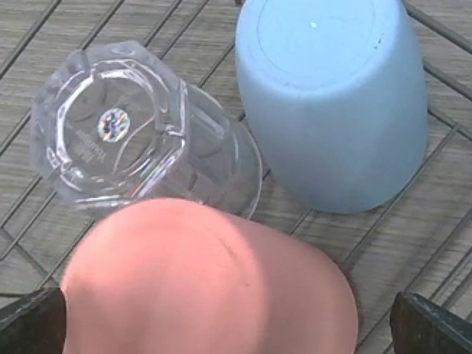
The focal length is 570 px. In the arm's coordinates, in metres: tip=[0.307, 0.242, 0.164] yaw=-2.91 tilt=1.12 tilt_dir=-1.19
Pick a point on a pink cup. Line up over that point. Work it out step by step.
Pink cup: pixel (210, 318)
Going straight down, the gripper lands at: (225, 307)
Gap right in the picture: about -0.002 m
Gap up in the picture: about -0.003 m
Picture right, in the arm's axes = (cos(yaw), sin(yaw)) = (cos(-2.91), sin(-2.91)) = (-0.973, -0.230)
Picture up, in the arm's axes = (-sin(yaw), cos(yaw)) = (0.230, -0.973)
Move = gap right * picture right + gap up * picture up = -0.002 * (-0.973, -0.230) + (-0.003) * (0.230, -0.973) = (0.001, 0.003) m
Goal = tip + move = (0.307, 0.242) + (0.001, 0.003) = (0.308, 0.245) m
Distance to move = sqrt(0.001^2 + 0.003^2) = 0.003 m
Already lined up (within 0.02 m)? 0.003 < 0.02, so yes
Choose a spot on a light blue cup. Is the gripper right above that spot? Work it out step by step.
Light blue cup: pixel (331, 81)
Going straight down, the gripper lands at: (225, 307)
Gap right in the picture: about 0.028 m
Gap up in the picture: about 0.069 m
Picture right, in the arm's axes = (cos(yaw), sin(yaw)) = (cos(-2.91), sin(-2.91)) = (-0.973, -0.230)
Picture up, in the arm's axes = (-sin(yaw), cos(yaw)) = (0.230, -0.973)
Move = gap right * picture right + gap up * picture up = 0.028 * (-0.973, -0.230) + 0.069 * (0.230, -0.973) = (-0.011, -0.074) m
Goal = tip + move = (0.307, 0.242) + (-0.011, -0.074) = (0.296, 0.168) m
Distance to move = sqrt((-0.011)^2 + (-0.074)^2) = 0.075 m
Lined up (within 0.02 m)? 0.075 >= 0.02, so no
